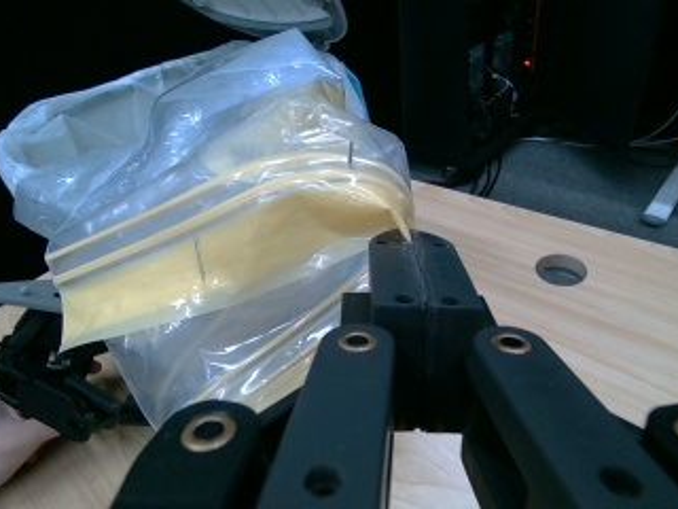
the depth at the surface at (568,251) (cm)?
The surface at (568,251) sits about 47.2 cm away.
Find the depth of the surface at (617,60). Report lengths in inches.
55.8 in, roughly.
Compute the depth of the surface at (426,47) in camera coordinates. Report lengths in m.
Somewhere near 1.473 m.
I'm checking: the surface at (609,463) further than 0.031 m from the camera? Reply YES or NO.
YES
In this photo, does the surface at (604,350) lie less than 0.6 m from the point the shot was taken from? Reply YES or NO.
YES
